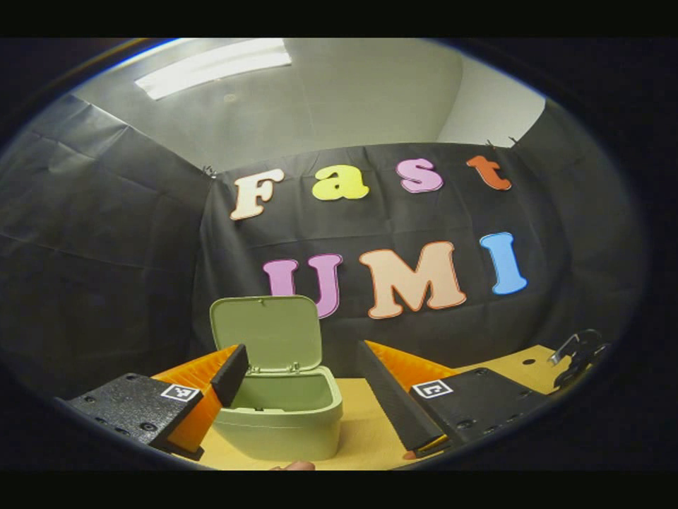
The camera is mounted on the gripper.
> I'd like to know the distance between the spot at (239, 283) and the green desktop bin at (281, 416).
A. 75.0 centimetres
B. 49.2 centimetres
A.
> From where the camera sits, does the green desktop bin at (281, 416) lie nearer than the spot at (239, 283)?
A. Yes
B. No
A.
> quick q: the spot at (380, 297) farther from cam than the spot at (272, 348)?
A. Yes
B. No
A.
> How much distance separates the camera from the spot at (128, 269)?
A. 23.7 centimetres
B. 100.3 centimetres
C. 206.3 centimetres
D. 48.8 centimetres
D.
> Does the spot at (178, 290) lie beyond 200 centimetres of the camera?
A. Yes
B. No
B.
